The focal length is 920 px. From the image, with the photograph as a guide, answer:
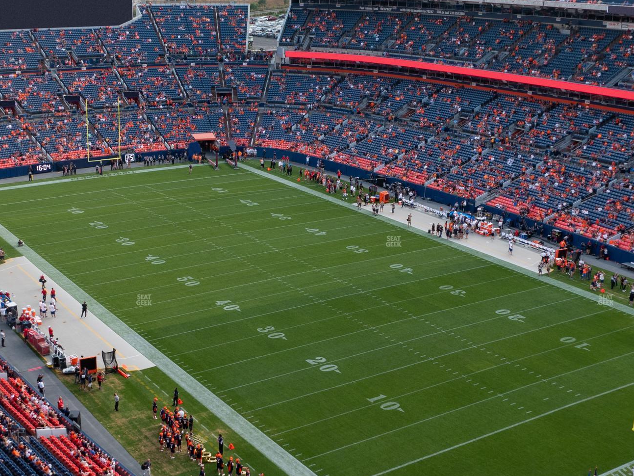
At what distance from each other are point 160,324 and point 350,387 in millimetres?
8727

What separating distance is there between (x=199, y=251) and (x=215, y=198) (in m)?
10.3

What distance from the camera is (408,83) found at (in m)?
66.6

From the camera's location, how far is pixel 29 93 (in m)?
64.9

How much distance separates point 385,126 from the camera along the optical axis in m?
63.6

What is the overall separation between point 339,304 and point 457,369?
7149 millimetres

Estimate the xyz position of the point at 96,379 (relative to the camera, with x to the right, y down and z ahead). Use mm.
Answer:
(-7367, 4719, 30500)

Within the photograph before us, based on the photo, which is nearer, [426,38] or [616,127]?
[616,127]

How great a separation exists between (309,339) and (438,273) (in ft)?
33.1

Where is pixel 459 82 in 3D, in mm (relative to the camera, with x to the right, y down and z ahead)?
(9691, -10612, 64216)

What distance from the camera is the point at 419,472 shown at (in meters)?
25.7

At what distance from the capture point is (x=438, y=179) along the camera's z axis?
2205 inches

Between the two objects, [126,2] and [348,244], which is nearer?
[348,244]

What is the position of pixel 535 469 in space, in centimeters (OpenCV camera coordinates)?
(610, 647, 2616)

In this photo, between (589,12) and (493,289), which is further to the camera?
(589,12)

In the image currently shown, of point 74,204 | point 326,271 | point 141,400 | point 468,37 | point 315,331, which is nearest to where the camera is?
point 141,400

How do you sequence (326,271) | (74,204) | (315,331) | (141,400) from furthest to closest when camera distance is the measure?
(74,204) → (326,271) → (315,331) → (141,400)

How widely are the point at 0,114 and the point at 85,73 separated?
8.25 metres

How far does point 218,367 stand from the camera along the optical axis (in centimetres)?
3178

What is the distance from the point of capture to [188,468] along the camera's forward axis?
2570cm

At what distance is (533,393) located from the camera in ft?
100

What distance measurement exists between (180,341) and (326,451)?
30.1 ft

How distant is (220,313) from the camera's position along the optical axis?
36506mm
